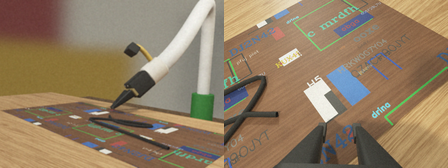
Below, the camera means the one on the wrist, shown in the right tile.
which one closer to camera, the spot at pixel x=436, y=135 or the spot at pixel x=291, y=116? the spot at pixel x=436, y=135
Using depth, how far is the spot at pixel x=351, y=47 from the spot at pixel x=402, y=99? 3.6 inches
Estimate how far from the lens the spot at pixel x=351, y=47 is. 8.4 inches
